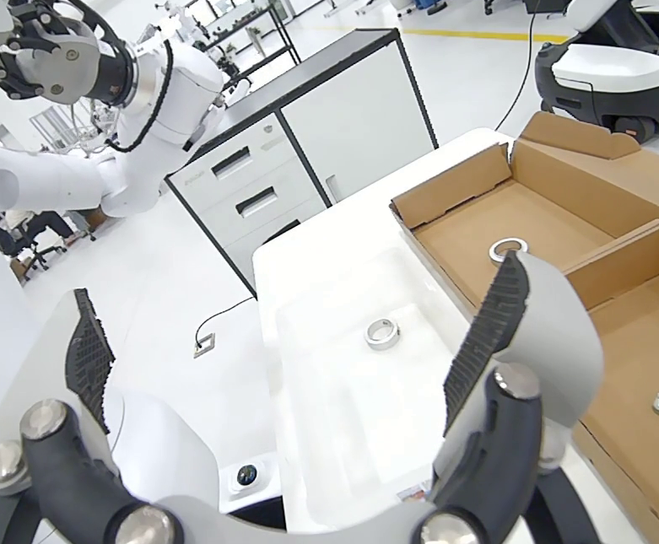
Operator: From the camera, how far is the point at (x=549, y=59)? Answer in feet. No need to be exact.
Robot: That's 6 ft.
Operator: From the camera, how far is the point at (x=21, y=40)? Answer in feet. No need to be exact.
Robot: That's 1 ft.
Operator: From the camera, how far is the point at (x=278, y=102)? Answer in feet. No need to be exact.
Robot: That's 3 ft.
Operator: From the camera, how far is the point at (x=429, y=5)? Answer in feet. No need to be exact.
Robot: That's 16 ft.
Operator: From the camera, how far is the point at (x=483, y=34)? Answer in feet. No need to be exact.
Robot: That's 12 ft.
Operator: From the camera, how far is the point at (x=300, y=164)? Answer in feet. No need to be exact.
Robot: That's 4 ft.
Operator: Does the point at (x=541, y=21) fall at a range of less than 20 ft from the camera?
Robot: Yes
